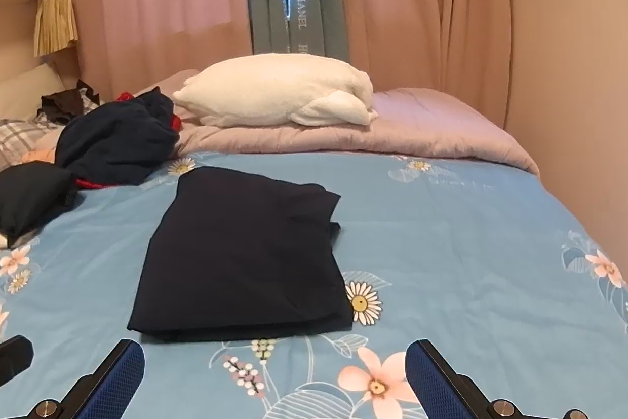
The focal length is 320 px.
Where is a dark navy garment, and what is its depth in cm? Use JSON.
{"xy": [245, 259], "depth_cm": 39.3}
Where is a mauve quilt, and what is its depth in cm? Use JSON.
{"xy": [430, 132], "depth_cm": 66.6}
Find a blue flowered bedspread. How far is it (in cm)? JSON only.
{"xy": [456, 249], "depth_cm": 39.4}
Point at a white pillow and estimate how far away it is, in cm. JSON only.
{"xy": [278, 92], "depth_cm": 68.8}
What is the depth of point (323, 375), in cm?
28.6
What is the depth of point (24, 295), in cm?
40.1
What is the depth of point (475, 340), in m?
0.272
